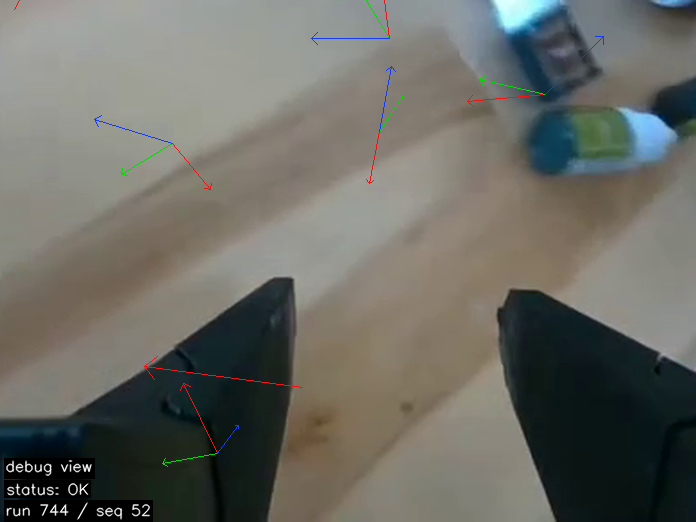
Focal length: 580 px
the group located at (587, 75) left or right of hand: right
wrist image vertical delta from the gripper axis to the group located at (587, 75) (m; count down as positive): -0.034
